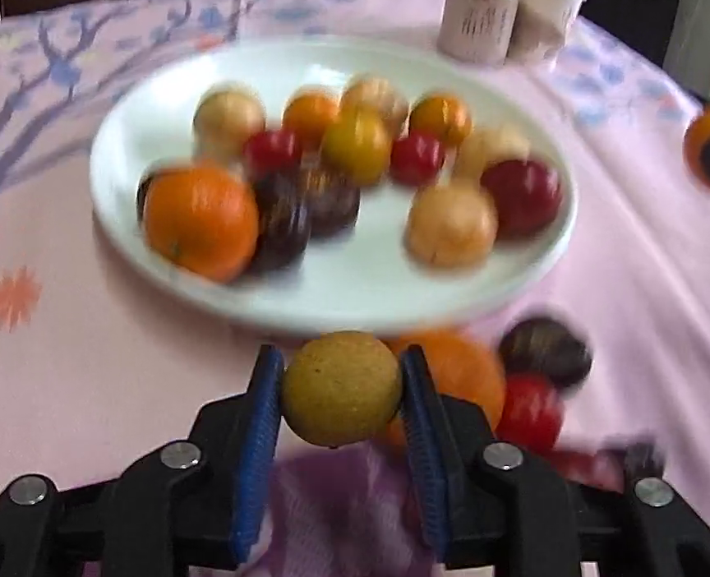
At what distance from the camera does the spot at x=671, y=162 appear, in mm? Answer in a sentence.
The spot at x=671, y=162 is at a depth of 326 millimeters.
Need depth of the spot at x=154, y=140 from the camera. (Unit: mm) Answer in a sentence.
The spot at x=154, y=140 lies at roughly 262 millimeters from the camera.
Measured from the camera, is the spot at x=242, y=431 farther than the spot at x=684, y=16?
no
Tell me the distance from the camera to the spot at x=601, y=90. (Unit: mm) Answer in a sentence.
The z-distance from the camera to the spot at x=601, y=90 is 400 millimeters.
